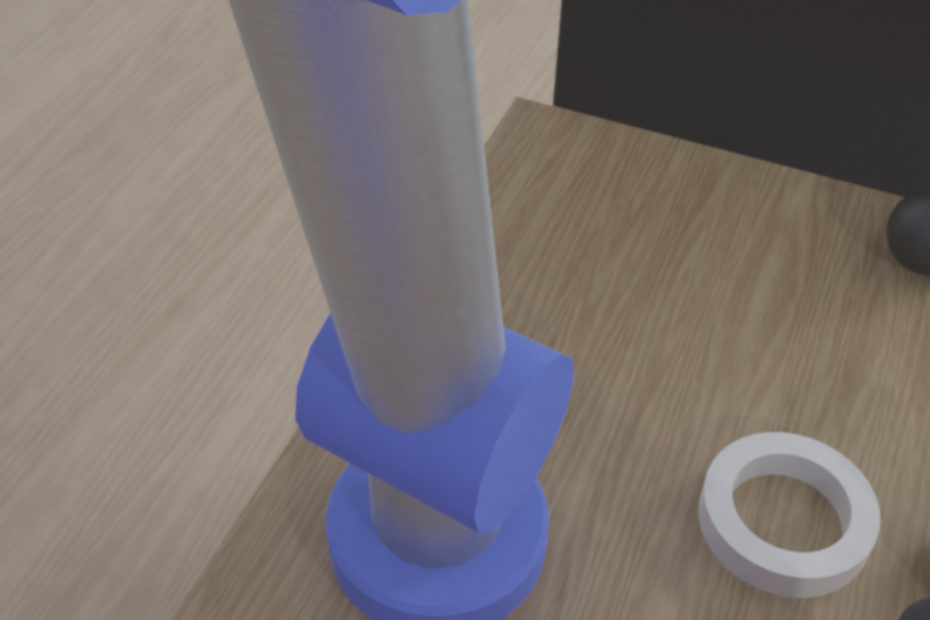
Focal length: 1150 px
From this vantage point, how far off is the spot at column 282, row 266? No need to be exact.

roughly 204 cm

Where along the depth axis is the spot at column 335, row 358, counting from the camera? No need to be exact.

roughly 60 cm

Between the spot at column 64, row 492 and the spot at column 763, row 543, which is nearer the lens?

the spot at column 763, row 543

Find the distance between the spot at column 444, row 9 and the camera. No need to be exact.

roughly 34 cm

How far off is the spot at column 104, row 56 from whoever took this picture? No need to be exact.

roughly 248 cm

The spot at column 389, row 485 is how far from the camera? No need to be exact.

roughly 64 cm

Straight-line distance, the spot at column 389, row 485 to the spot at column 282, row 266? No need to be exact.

roughly 144 cm

